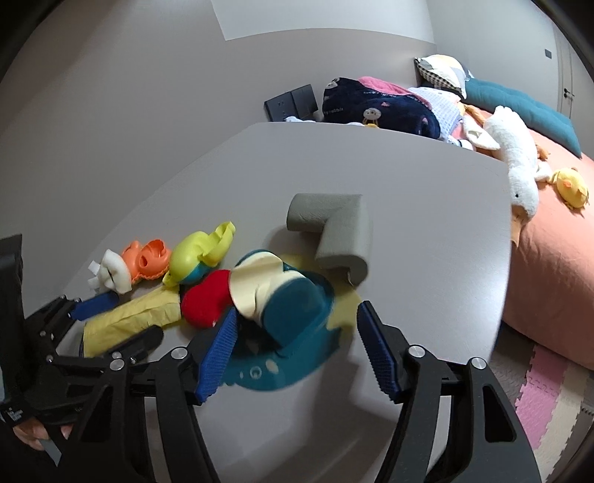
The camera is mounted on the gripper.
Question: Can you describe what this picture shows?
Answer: A gripper with blue-padded jaws reaches over a light grey table with a pile of colourful toys and a grey corner-shaped piece, with a bed holding pillows and plush toys behind it.

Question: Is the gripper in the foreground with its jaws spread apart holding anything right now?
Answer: No, its jaws are open and nothing appears to be gripped between them.

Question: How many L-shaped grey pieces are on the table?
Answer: Just one.

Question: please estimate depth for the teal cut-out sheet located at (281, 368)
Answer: 121 mm

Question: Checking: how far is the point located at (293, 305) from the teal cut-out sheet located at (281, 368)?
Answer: 43 mm

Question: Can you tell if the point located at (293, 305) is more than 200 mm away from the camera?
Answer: nope

